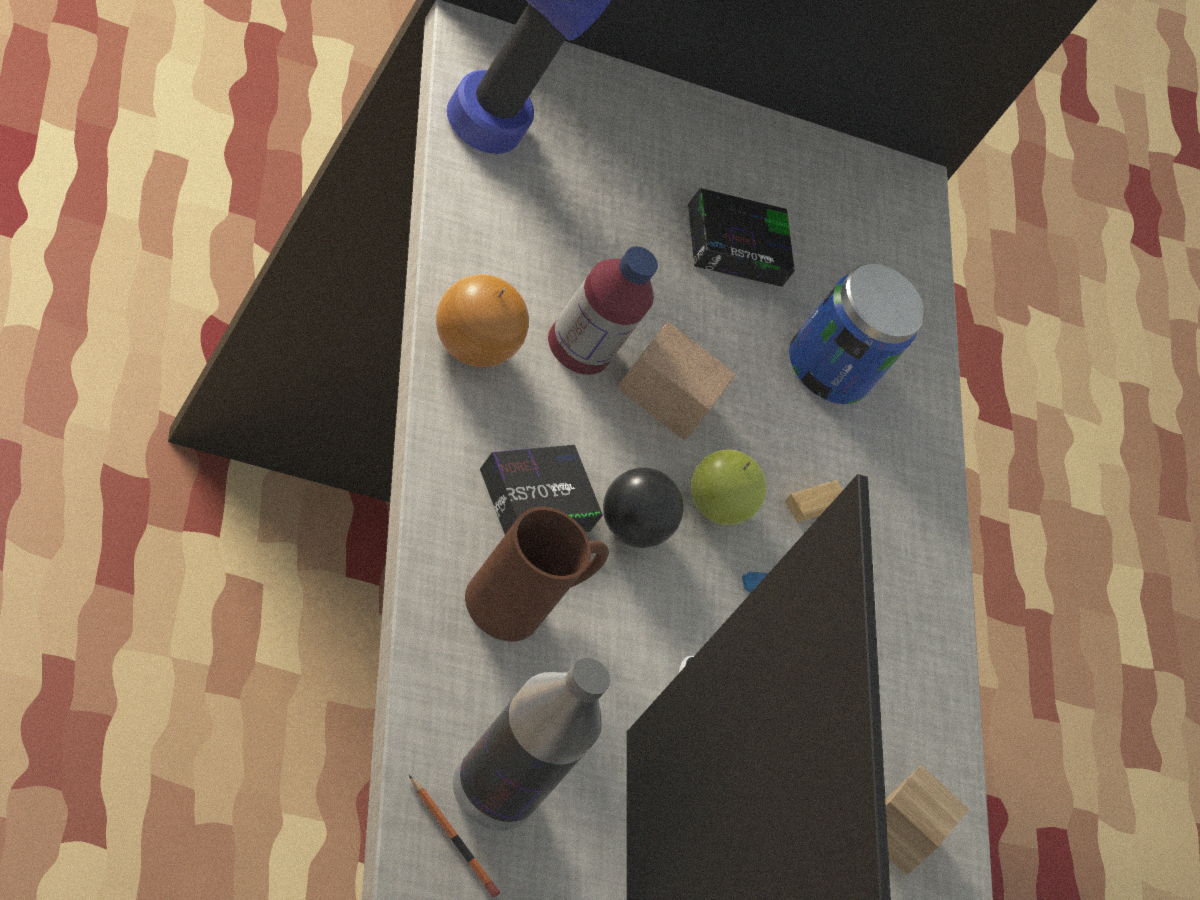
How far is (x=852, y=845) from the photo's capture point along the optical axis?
6.419 feet

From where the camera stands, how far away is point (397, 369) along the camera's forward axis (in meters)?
3.296

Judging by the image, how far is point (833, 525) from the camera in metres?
2.107

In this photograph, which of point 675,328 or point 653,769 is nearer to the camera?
point 653,769

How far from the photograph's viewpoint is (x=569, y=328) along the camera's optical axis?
2644 mm

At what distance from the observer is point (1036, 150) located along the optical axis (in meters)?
4.306

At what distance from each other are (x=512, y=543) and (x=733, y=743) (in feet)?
1.051

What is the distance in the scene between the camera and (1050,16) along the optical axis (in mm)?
2853

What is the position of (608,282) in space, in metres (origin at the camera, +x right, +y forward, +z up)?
(0.007, 2.602, 0.140)

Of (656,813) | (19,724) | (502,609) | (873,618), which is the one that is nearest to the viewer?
(873,618)

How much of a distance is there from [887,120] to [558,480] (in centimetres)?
61.6

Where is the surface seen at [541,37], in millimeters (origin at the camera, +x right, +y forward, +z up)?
(-50, 2667, 354)

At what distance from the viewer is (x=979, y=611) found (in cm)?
378.3

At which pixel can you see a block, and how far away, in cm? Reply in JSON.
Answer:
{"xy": [813, 500], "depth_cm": 268.5}

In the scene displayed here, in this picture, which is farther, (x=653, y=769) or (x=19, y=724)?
(x=19, y=724)

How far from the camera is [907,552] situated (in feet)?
8.922

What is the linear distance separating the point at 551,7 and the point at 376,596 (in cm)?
96.8

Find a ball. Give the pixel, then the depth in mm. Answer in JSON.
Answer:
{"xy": [643, 507], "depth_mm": 2540}

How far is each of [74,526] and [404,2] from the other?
96.3 centimetres
